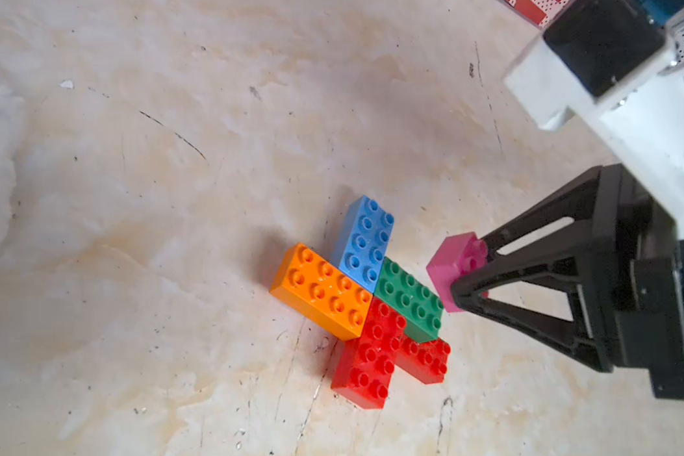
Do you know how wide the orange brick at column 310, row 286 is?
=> about 1.4 inches
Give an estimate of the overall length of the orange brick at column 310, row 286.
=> about 2.6 inches
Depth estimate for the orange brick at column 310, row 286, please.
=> about 10.7 inches
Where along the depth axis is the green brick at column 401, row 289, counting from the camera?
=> about 12.5 inches
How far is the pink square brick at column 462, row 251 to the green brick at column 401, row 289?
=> about 3.1 inches
